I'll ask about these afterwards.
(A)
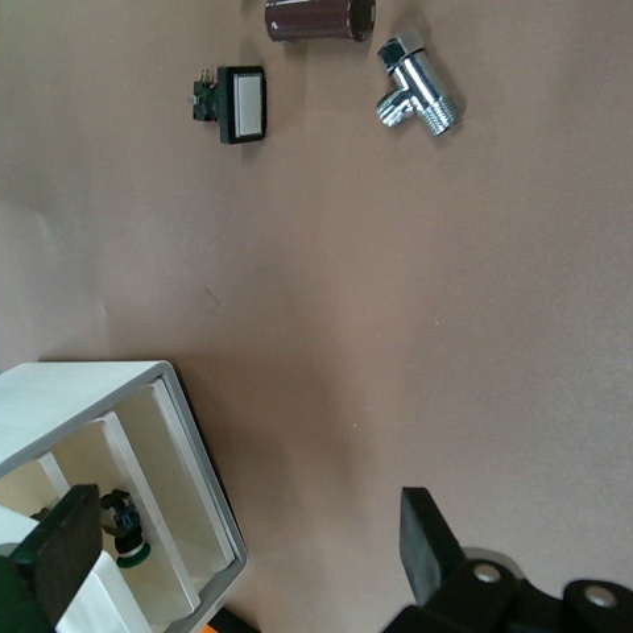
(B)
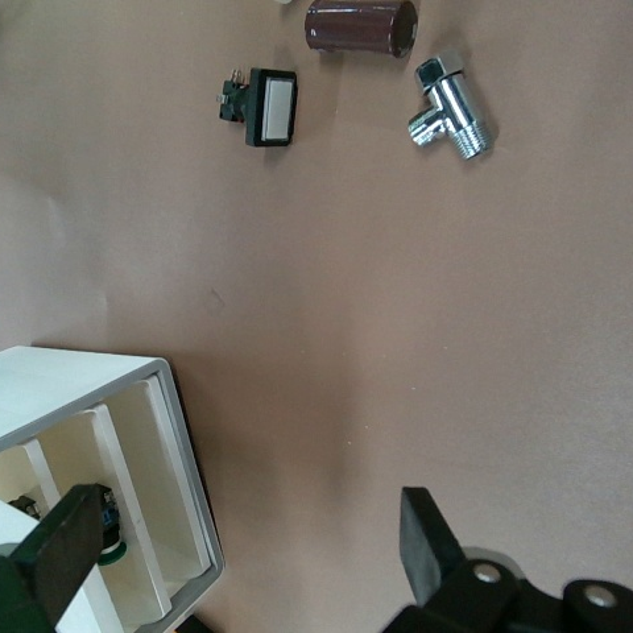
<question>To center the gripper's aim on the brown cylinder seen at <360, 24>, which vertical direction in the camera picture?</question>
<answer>up</answer>
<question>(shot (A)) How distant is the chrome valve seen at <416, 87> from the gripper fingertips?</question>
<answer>242 mm</answer>
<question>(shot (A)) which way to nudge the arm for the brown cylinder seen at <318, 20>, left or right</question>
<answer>right</answer>
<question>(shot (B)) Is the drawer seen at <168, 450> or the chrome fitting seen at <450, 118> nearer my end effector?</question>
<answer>the chrome fitting</answer>
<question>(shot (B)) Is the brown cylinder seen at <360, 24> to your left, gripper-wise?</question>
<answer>no</answer>
